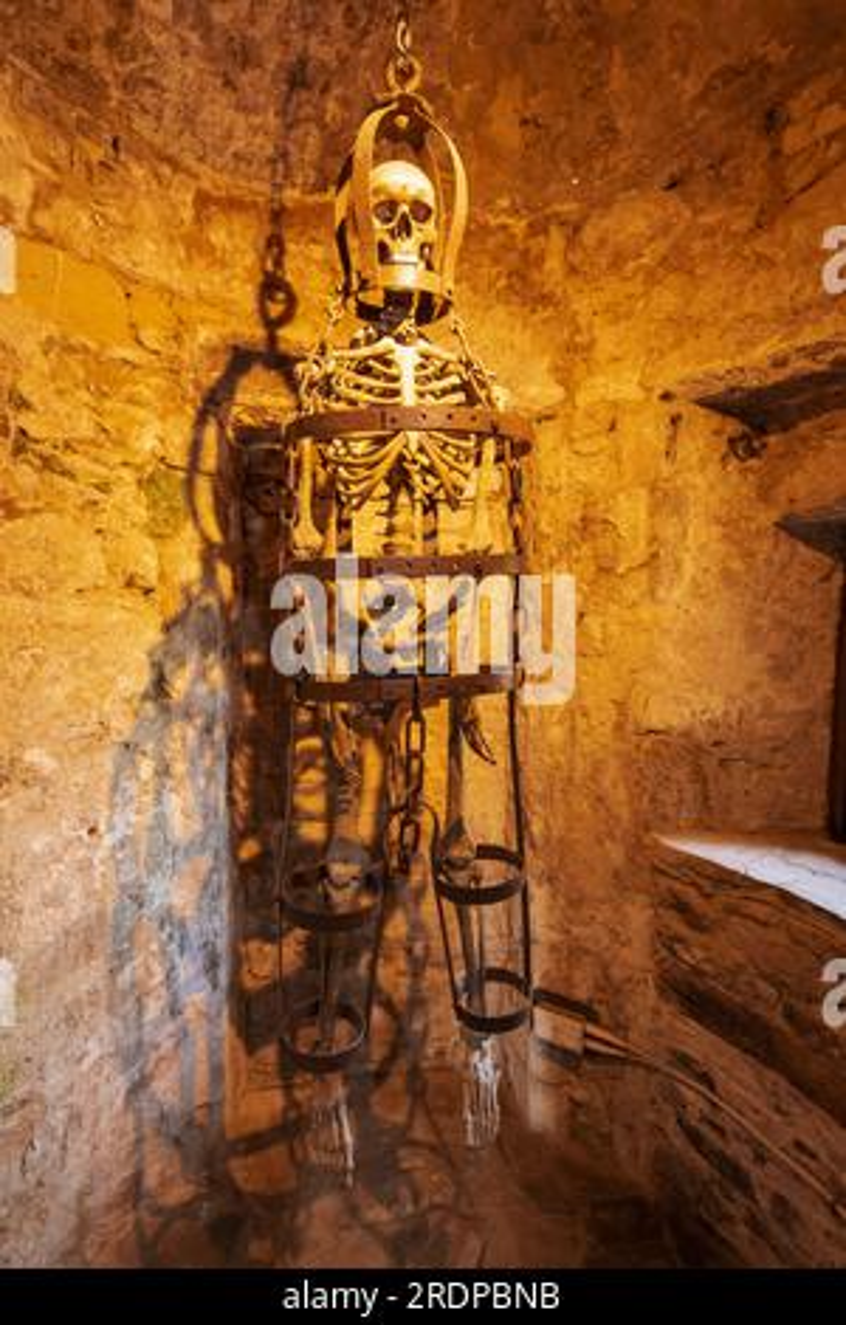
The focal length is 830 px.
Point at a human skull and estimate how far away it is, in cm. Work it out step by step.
Pixel: (404, 221)
Edges: (399, 162), (410, 288)
Span in pixels = sqrt((410 - 399)^2 + (288 - 162)^2) = 126 px
Actual span ≈ 20.3 cm
Depth = focal length * actual span / span in pixels = 830 * 20.3 / 126 = 133.7 cm
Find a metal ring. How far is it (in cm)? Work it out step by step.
Pixel: (480, 889)
Edges: (435, 886), (520, 872)
Span in pixels = sqrt((520 - 435)^2 + (886 - 872)^2) = 86 px
Actual span ≈ 13.8 cm
Depth = focal length * actual span / span in pixels = 830 * 13.8 / 86 = 133.2 cm
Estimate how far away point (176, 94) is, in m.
1.48
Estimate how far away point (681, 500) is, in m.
1.58
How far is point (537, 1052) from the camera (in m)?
1.81
